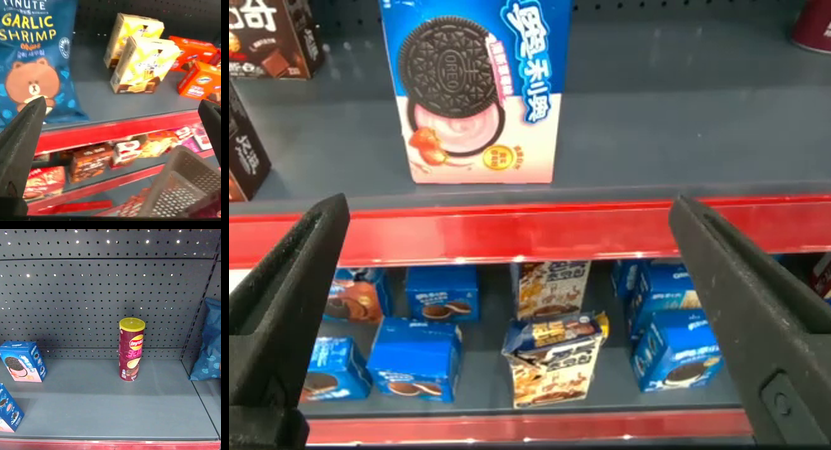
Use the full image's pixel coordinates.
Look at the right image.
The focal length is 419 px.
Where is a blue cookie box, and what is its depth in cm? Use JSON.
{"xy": [477, 87], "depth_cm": 22.8}
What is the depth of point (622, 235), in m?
0.265
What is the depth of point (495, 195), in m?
0.263
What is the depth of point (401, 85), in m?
0.228
